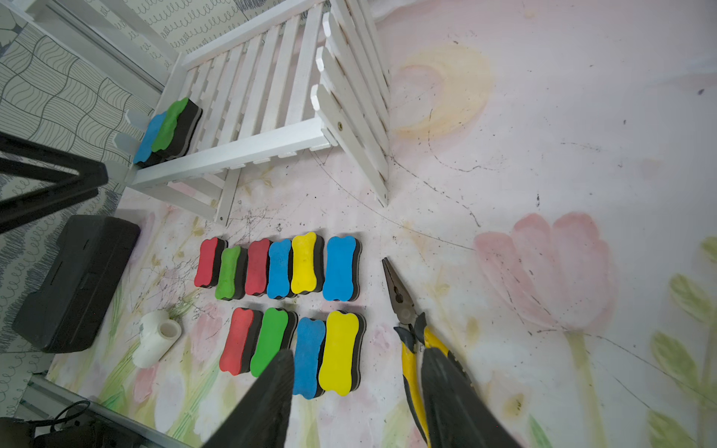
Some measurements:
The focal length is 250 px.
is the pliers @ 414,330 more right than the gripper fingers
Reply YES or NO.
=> YES
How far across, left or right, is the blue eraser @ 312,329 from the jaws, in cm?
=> 4.9 cm left
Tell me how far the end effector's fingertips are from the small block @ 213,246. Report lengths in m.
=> Around 0.374 m
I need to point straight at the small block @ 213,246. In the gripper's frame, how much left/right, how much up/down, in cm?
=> 22.6 cm left, 12.4 cm down
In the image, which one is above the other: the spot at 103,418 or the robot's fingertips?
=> The robot's fingertips
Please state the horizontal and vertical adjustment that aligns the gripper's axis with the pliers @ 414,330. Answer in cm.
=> 5.6 cm right, 10.9 cm down
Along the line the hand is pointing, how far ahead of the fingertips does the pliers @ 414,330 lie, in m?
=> Around 0.110 m
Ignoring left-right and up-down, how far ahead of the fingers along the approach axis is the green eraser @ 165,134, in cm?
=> Around 23.6 cm
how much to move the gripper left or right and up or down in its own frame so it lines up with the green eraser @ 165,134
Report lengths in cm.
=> 22.2 cm left, 4.0 cm up
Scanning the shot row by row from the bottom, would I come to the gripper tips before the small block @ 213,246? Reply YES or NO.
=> YES
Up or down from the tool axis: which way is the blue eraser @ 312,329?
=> Down
